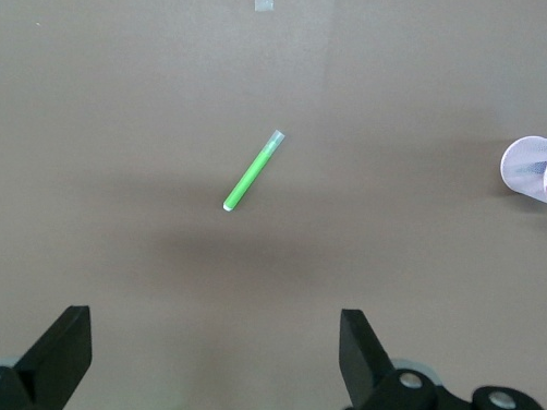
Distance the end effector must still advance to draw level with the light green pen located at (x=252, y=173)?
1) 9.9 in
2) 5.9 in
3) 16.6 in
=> 3
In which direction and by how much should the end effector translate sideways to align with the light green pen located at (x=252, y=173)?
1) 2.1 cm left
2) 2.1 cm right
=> 2
